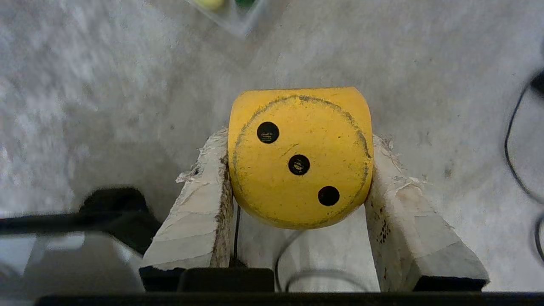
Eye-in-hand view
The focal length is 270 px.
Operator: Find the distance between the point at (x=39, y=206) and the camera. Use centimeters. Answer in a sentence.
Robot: From where the picture was taken, the point at (x=39, y=206) is about 57.4 centimeters away.
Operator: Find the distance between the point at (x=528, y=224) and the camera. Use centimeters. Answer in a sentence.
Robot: From where the picture was taken, the point at (x=528, y=224) is about 54.0 centimeters away.
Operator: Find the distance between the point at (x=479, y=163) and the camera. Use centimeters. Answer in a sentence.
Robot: From where the picture was taken, the point at (x=479, y=163) is about 52.1 centimeters away.
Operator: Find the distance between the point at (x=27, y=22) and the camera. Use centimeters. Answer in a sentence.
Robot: From where the picture was taken, the point at (x=27, y=22) is about 51.9 centimeters away.
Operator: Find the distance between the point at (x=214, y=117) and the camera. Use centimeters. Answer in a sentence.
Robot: From where the picture was taken, the point at (x=214, y=117) is about 52.7 centimeters away.
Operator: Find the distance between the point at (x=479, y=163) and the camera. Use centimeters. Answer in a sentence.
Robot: From where the picture was taken, the point at (x=479, y=163) is about 52.1 centimeters away.
